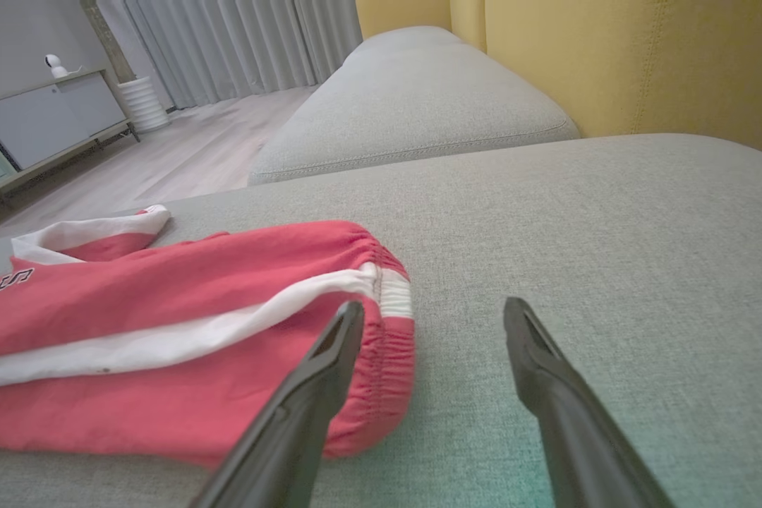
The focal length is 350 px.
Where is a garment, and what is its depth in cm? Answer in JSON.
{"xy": [144, 341], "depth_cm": 14.1}
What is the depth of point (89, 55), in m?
2.392
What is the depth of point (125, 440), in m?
0.127
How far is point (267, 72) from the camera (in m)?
3.169
